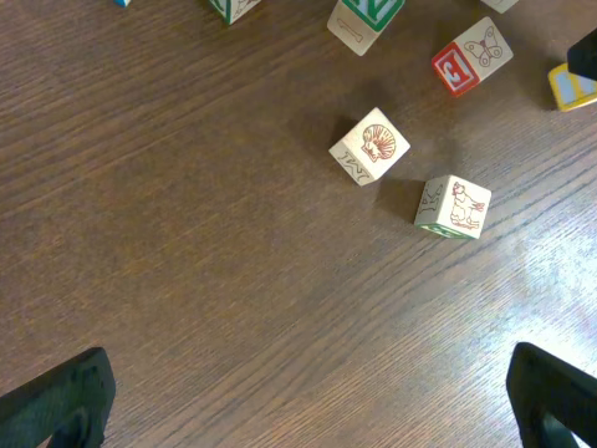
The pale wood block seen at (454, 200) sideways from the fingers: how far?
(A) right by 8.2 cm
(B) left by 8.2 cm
A

